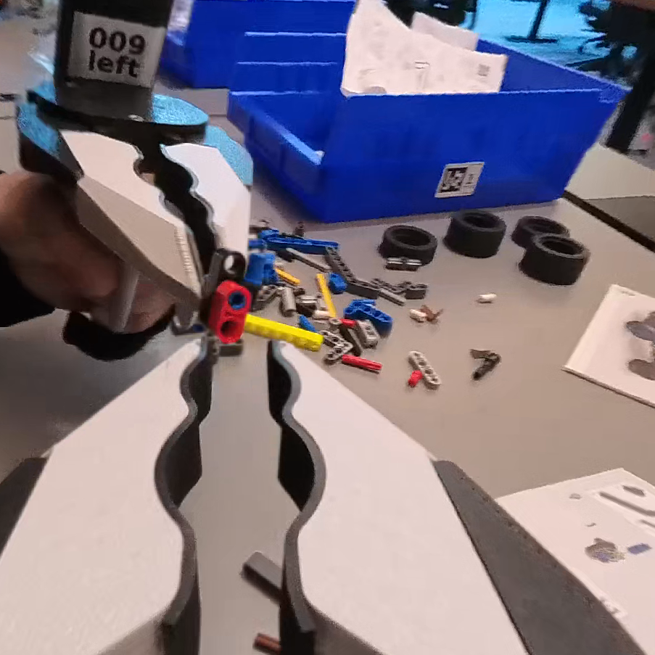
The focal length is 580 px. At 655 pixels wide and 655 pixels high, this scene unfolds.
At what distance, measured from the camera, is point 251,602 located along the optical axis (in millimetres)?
215

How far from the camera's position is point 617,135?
2499 mm

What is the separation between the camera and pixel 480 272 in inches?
19.04

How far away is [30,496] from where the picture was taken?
0.078 m

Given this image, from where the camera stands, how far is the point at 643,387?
0.385 meters

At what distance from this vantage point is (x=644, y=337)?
1.415ft

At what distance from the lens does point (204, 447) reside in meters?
0.279

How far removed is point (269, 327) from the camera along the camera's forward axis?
0.361 m
